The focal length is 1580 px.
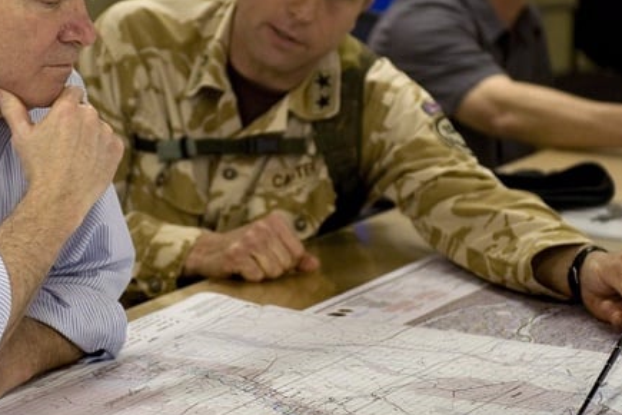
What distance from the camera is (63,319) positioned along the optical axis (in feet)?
5.67

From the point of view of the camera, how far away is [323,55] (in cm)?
244

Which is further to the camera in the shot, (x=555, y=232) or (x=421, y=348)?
(x=555, y=232)

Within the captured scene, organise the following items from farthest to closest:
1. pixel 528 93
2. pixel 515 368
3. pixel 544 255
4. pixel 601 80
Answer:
pixel 601 80, pixel 528 93, pixel 544 255, pixel 515 368

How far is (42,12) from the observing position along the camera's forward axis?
5.31 feet

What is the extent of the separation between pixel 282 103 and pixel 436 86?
980 mm

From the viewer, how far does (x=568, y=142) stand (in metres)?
3.22

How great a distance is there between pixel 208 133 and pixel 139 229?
248 millimetres

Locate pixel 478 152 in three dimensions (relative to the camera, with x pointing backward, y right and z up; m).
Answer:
(-3.47, 0.36, 0.12)

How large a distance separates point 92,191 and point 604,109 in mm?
1728

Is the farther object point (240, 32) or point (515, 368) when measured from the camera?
point (240, 32)

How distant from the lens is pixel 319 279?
2.19m

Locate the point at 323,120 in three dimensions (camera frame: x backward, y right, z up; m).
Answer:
(-2.48, 0.02, 0.14)

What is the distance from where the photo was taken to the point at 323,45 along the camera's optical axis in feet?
7.88

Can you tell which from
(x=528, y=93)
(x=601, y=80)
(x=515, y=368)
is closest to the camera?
(x=515, y=368)

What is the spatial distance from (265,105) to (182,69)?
14 cm

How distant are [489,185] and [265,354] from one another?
0.66 m

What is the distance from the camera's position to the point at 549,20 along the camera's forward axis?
6931 mm

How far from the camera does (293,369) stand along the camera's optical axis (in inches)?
69.0

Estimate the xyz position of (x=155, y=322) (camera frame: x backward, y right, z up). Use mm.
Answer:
(-1945, -193, -143)

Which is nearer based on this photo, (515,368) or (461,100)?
(515,368)

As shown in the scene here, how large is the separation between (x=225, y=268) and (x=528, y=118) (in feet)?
4.01

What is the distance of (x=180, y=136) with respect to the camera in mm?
2462
